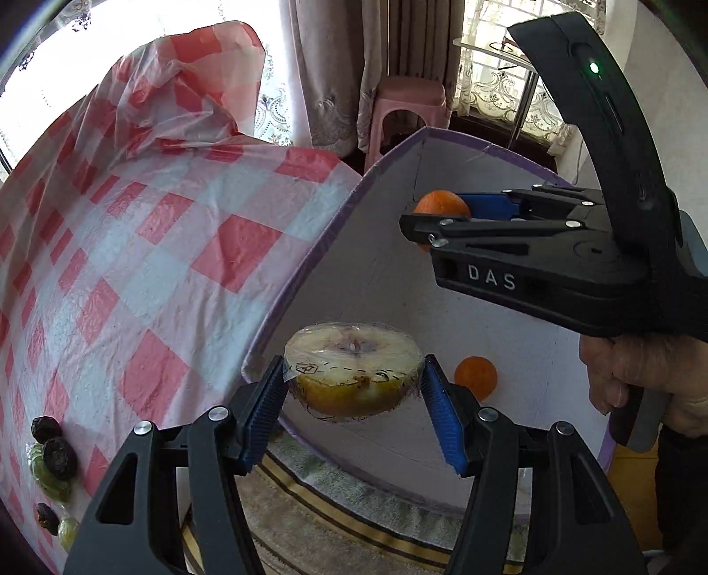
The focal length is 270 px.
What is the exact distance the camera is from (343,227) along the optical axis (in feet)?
0.660

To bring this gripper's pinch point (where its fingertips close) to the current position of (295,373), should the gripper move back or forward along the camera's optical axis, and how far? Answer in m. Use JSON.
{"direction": "back", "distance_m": 0.031}

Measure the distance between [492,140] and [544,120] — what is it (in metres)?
0.397

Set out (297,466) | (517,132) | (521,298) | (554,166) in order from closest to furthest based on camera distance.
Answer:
(521,298) → (297,466) → (517,132) → (554,166)

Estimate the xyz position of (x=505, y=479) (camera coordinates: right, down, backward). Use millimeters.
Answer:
(37, 46, -48)

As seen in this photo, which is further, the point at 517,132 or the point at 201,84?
the point at 517,132

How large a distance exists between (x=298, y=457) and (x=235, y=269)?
132 mm

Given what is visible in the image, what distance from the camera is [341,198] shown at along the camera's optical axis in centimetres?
20.3

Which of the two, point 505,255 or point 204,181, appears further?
point 204,181

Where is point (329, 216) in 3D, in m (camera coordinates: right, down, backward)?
(-0.019, -0.057, -0.195)

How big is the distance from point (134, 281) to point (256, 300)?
12.7 centimetres

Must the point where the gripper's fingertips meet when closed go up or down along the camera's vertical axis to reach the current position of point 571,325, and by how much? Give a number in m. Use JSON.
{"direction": "up", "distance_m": 0.025}

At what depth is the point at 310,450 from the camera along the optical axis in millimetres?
117

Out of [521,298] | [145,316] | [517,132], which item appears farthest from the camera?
[517,132]

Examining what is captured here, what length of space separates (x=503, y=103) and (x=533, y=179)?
61.91 inches

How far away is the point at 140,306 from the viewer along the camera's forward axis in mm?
165

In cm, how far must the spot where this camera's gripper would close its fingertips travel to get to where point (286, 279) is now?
7.4

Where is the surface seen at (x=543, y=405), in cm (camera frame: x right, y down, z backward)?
(19.9, 11.9, -22.0)

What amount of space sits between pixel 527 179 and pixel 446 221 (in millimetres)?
220

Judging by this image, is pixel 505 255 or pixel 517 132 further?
pixel 517 132

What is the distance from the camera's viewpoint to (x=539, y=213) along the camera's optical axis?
5.34 inches

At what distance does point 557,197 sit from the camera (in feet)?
0.388

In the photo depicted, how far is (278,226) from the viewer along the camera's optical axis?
7.57 inches

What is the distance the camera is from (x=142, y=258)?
0.186 meters

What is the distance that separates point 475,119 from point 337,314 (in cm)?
171.4

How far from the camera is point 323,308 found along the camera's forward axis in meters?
0.227

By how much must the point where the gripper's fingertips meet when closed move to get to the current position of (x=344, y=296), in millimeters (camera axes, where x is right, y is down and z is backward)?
(-11, -32, -134)
